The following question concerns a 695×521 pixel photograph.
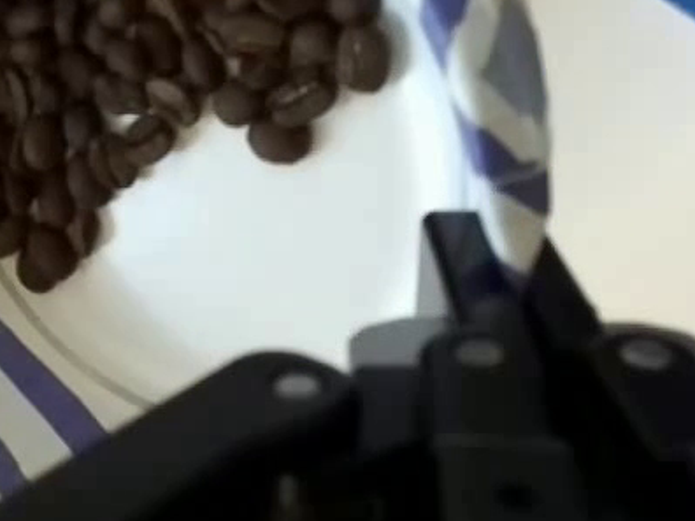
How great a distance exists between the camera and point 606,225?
32.7 cm

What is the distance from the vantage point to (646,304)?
34.6 centimetres

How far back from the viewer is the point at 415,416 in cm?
12.5

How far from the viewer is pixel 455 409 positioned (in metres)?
0.12

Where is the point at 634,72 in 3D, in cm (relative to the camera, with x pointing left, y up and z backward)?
(-6.4, 4.3, -29.4)

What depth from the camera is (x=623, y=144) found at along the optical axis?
0.31 metres

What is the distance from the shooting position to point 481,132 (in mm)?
141

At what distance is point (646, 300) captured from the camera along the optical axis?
0.34 metres

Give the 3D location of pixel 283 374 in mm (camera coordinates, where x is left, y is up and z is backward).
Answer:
(6, -11, -122)

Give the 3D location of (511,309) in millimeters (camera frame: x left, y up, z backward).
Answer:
(-18, -5, -145)

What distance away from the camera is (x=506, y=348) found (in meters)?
0.13

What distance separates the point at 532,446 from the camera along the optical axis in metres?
0.11
